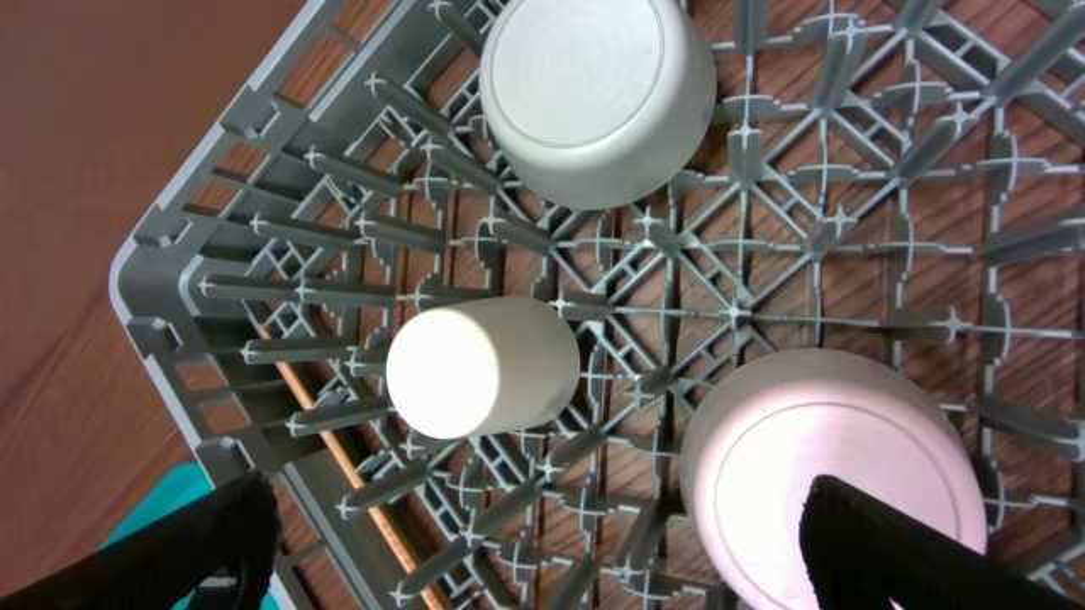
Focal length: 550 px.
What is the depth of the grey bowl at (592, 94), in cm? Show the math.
Real size: about 10.8 cm
Opposite edges: (482, 105), (712, 105)
Apparent size = 712 - 482 = 230 px
Distance = focal length * real size / apparent size = 550 * 10.8 / 230 = 25.8 cm
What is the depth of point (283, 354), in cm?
32.9
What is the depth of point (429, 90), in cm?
37.6
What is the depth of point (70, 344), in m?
0.51
